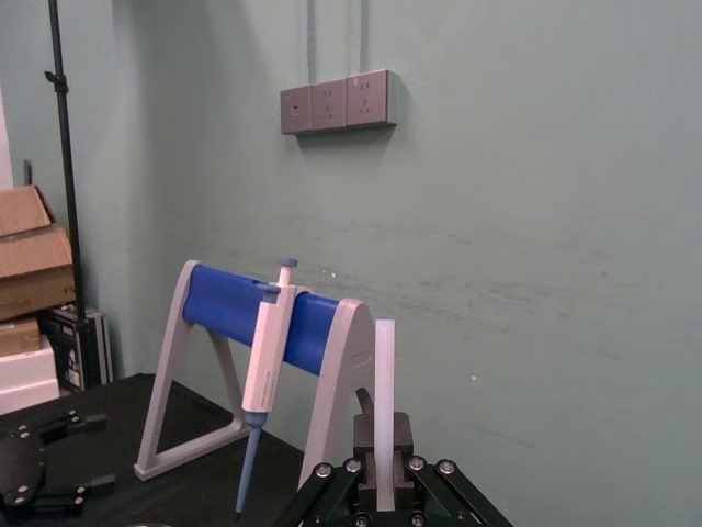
- the spot at (489, 439) observed depth (centimeters): 72.7
- 3D distance between the spot at (143, 17) and the spot at (468, 334) (centimeters): 125.0
- farther one between the spot at (143, 17) and the spot at (364, 99): spot at (143, 17)
